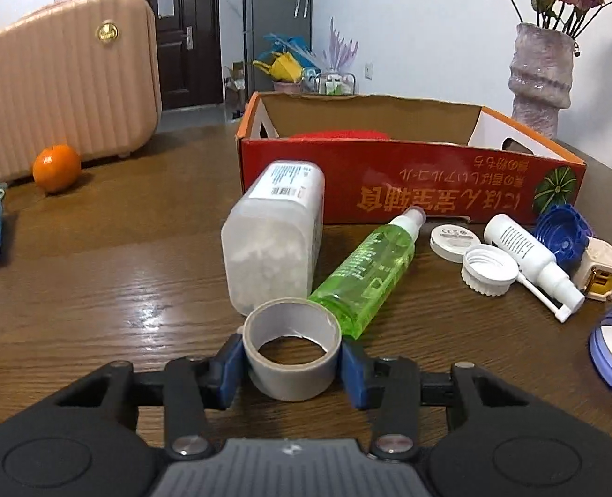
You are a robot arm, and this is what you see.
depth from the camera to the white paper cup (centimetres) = not in the image
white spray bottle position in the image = (529, 252)
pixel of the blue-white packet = not in the image
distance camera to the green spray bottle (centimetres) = 18.4
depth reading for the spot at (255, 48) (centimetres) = 256.9
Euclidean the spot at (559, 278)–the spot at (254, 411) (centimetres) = 20.7
